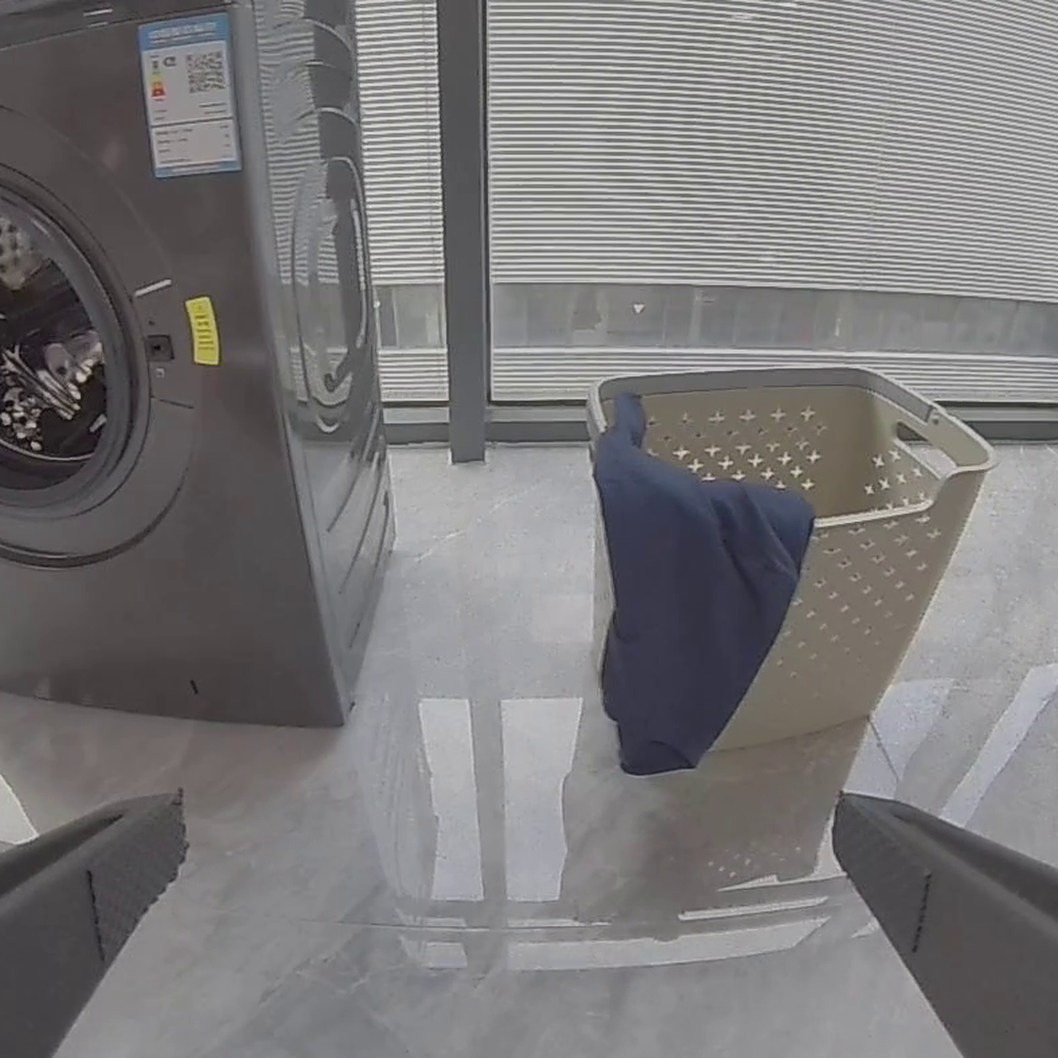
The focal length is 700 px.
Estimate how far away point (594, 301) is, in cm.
133.5
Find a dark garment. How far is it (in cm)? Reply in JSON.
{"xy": [699, 555], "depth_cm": 51.8}
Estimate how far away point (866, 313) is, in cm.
134.2
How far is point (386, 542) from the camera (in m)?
1.024
